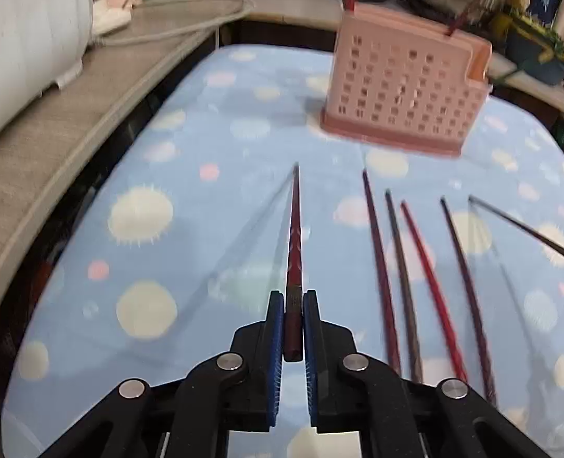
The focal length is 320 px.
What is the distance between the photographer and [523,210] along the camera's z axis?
1.010ft

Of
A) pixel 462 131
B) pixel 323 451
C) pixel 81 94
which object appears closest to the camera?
pixel 323 451

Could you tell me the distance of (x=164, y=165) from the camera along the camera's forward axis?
305mm

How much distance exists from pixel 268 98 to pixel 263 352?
0.372 meters

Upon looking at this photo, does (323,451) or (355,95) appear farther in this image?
(355,95)

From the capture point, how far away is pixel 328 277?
0.245m

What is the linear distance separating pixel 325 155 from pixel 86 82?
29.3cm

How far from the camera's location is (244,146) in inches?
13.01

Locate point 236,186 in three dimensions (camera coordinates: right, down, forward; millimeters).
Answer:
(-42, -39, 294)

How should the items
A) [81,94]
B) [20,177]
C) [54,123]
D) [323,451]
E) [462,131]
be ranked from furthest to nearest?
1. [462,131]
2. [81,94]
3. [54,123]
4. [20,177]
5. [323,451]

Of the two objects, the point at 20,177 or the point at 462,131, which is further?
the point at 462,131

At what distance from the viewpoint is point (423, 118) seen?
1.056ft

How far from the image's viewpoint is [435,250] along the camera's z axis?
0.874ft

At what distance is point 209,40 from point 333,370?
0.623m

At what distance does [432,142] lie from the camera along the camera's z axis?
1.130ft

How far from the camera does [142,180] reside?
0.291 metres

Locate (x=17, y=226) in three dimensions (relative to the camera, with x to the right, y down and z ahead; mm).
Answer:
(-190, 1, 172)

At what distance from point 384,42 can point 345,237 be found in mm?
192

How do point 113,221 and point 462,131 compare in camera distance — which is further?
point 462,131

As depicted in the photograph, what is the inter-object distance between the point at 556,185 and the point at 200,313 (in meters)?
0.505

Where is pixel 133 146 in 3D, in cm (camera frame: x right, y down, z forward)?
(-16.7, -9.0, 32.3)

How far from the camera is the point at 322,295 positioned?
0.771 ft

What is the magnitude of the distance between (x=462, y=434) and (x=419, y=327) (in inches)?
7.54
